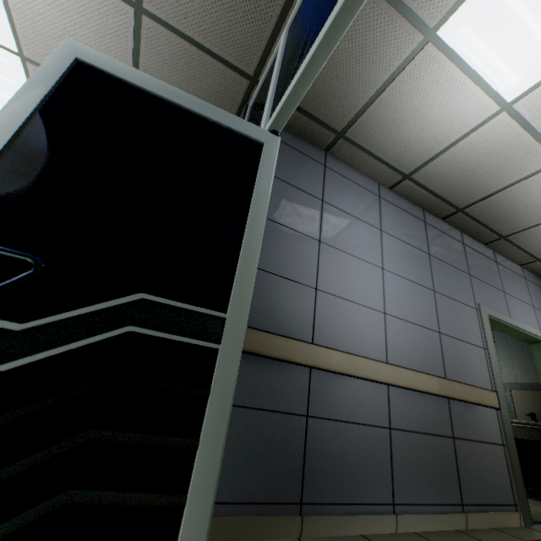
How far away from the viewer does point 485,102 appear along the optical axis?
2.36 metres

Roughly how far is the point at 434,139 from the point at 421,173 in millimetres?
447

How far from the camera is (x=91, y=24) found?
2.26 m

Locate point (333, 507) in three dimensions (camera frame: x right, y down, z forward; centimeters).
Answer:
(42, 157, 179)

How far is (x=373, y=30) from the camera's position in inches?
80.0

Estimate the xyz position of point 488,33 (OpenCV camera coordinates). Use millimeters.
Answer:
(1573, -1714, 1955)

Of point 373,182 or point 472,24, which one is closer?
point 472,24

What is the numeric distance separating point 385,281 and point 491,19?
2.10 metres

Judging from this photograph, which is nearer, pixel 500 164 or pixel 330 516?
pixel 330 516

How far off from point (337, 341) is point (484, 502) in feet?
6.61

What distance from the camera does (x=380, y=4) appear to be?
74.7 inches

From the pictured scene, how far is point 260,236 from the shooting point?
1.18m

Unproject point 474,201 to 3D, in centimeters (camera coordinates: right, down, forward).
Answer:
(257, -87, 341)

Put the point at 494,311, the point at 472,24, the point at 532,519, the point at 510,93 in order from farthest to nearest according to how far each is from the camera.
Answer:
1. the point at 494,311
2. the point at 532,519
3. the point at 510,93
4. the point at 472,24

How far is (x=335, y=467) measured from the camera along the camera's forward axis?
1.88m

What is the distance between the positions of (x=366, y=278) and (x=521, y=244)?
3.11 meters

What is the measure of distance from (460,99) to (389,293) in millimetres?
1834

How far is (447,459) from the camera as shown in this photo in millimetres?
2381

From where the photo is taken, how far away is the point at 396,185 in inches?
132

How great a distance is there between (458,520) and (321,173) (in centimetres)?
329

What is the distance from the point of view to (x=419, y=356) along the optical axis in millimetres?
2654

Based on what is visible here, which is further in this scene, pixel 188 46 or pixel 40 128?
pixel 188 46

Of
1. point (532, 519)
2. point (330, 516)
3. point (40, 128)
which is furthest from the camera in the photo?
point (532, 519)
